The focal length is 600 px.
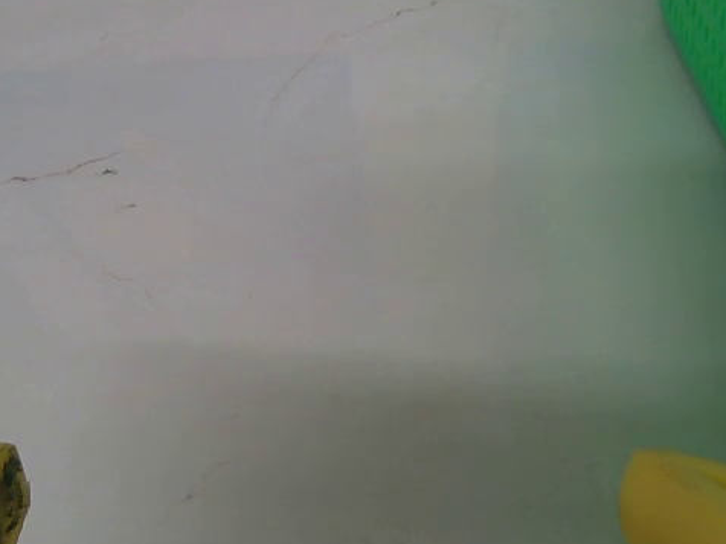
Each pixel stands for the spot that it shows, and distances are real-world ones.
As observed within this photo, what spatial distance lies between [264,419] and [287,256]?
0.058m

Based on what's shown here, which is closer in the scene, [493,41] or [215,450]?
[215,450]

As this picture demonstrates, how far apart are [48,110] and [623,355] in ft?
0.850

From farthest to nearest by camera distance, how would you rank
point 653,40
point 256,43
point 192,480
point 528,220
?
point 256,43
point 653,40
point 528,220
point 192,480

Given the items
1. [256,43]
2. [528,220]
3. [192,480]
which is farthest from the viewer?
[256,43]

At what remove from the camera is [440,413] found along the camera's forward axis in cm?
16.6

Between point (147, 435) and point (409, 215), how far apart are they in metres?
0.110

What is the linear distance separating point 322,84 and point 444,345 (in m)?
0.135

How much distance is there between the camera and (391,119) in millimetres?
238

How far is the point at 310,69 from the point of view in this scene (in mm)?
264

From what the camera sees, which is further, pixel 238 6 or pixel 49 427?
pixel 238 6

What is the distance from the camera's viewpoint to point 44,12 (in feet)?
1.063

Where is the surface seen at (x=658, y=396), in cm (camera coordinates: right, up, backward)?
(7.7, -3.3, -16.3)

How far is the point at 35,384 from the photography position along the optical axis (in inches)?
7.15

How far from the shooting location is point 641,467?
0.094m

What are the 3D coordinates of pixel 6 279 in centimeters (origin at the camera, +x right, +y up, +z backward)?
(-13.0, -0.3, -20.9)

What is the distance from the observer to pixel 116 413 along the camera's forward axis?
6.82 inches

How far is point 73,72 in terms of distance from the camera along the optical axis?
0.930 feet

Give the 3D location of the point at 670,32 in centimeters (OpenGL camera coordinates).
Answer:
(12.3, 9.6, -24.7)

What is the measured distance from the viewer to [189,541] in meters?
0.150

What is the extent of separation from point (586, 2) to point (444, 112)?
9.4 cm

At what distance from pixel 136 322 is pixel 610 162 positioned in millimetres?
170

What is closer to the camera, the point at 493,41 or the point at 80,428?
the point at 80,428
